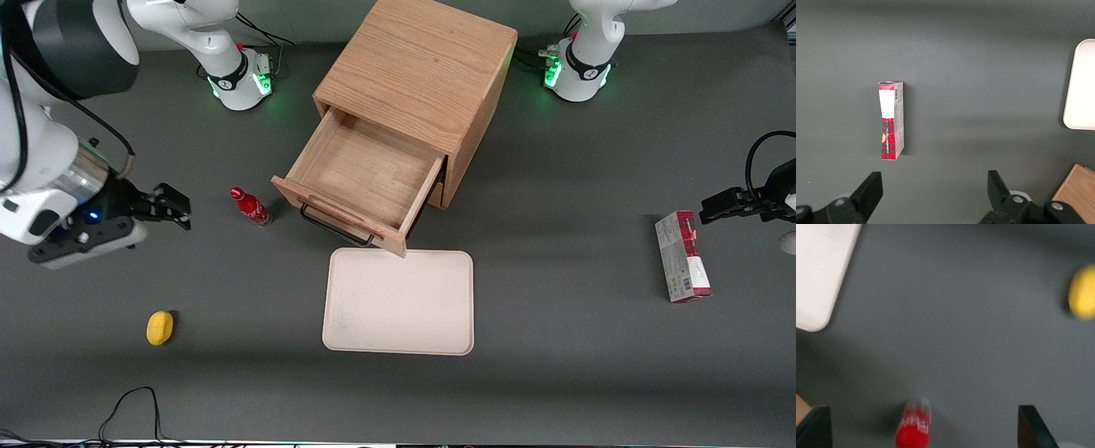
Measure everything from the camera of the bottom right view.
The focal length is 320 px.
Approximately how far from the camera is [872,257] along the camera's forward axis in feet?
1.883

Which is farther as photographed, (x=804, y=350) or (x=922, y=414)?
(x=804, y=350)

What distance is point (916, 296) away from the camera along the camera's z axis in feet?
1.929

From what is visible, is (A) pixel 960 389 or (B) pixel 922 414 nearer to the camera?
(B) pixel 922 414

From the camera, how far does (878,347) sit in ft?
1.982

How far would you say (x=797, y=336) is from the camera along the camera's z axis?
60.0cm

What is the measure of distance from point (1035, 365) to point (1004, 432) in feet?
0.464

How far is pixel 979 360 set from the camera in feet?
2.002

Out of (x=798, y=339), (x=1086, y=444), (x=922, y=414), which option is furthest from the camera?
(x=1086, y=444)

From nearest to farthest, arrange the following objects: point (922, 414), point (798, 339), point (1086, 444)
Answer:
1. point (922, 414)
2. point (798, 339)
3. point (1086, 444)

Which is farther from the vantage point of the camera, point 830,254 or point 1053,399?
point 1053,399

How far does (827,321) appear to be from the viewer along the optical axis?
23.41 inches

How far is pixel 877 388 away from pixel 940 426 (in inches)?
5.52

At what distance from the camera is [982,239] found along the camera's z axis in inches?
22.45

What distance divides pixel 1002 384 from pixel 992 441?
114 mm

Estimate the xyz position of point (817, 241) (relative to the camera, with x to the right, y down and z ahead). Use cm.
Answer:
(-23.6, -17.4, 56.8)

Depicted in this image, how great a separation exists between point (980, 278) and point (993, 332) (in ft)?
0.335

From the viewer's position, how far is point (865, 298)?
0.588 m

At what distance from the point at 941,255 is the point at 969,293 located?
0.086 m

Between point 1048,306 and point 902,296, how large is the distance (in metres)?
0.272

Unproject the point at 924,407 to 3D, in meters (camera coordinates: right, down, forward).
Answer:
(-0.038, 0.129, 0.595)

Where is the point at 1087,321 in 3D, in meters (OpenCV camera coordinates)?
(0.266, -0.027, 0.601)

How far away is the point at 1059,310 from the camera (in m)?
0.596
